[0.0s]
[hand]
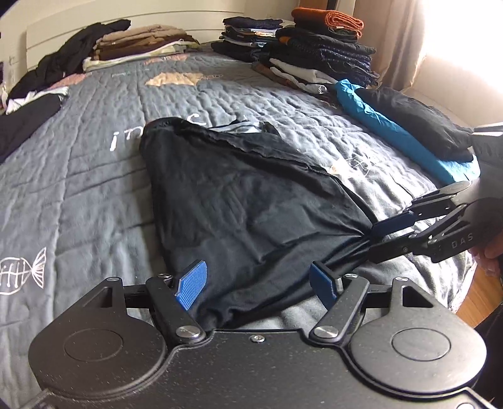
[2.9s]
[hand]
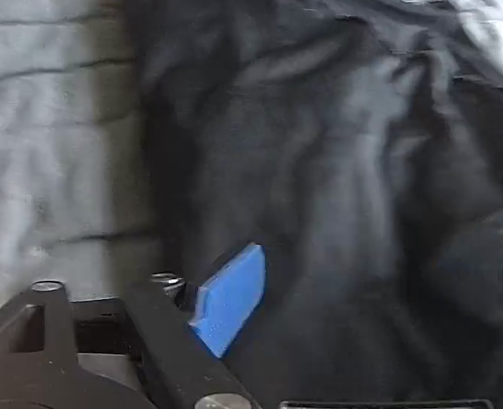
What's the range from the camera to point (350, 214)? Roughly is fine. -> about 216 millimeters
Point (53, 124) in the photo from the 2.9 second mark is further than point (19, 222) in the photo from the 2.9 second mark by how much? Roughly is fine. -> about 37 millimeters
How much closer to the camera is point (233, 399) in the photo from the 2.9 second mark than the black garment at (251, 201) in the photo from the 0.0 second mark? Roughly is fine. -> 189 millimeters
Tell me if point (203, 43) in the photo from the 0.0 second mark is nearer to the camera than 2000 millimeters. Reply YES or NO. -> YES
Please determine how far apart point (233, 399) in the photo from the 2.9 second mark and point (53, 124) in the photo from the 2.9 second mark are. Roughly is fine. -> about 222 millimeters
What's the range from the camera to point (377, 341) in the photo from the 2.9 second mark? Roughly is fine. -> about 190 millimeters
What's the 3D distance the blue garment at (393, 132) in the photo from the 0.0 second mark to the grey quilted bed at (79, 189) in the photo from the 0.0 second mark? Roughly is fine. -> about 635 millimeters
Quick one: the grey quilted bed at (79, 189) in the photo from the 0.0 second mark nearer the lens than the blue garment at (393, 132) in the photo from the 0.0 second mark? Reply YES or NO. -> YES
